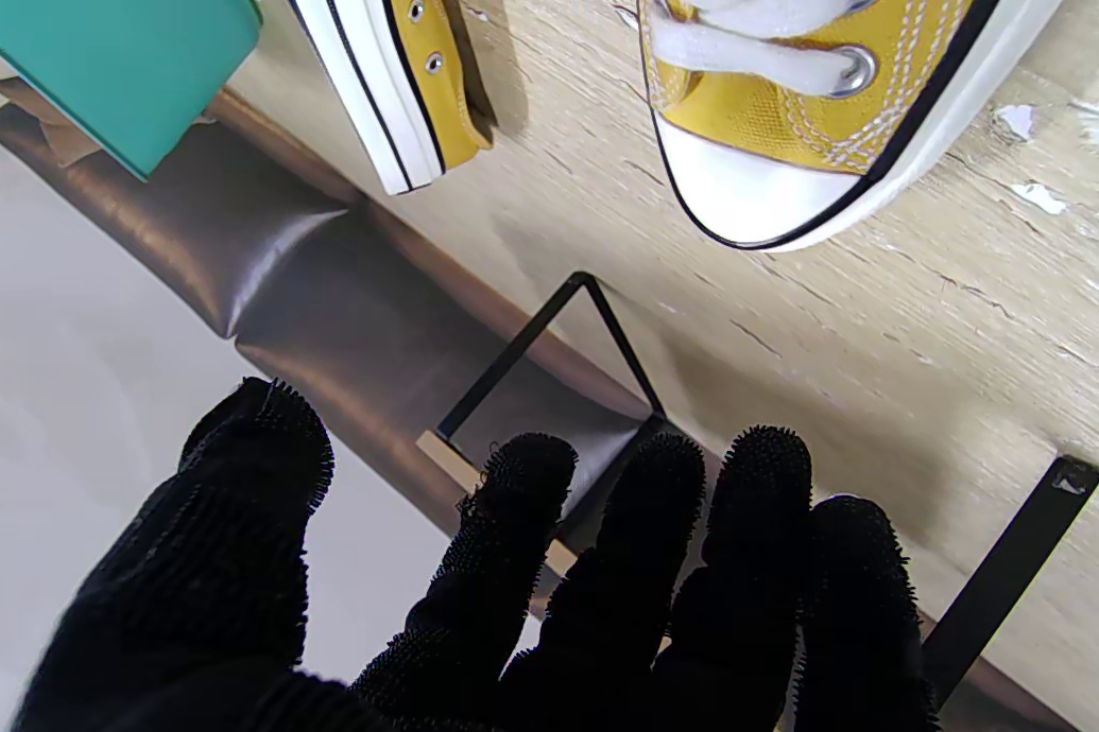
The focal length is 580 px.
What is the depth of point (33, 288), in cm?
62.4
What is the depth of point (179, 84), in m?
0.41
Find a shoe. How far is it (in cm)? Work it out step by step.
Location: (383, 41)
Opposite edges: (342, 99), (455, 43)
Size in the image = √((455 − 342)² + (99 − 43)²) = 126 px
True size ≈ 5.5 cm
Depth = focal length × true size ÷ size in the image = 580 × 5.5 ÷ 126 = 25.3 cm
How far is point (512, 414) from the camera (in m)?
0.57
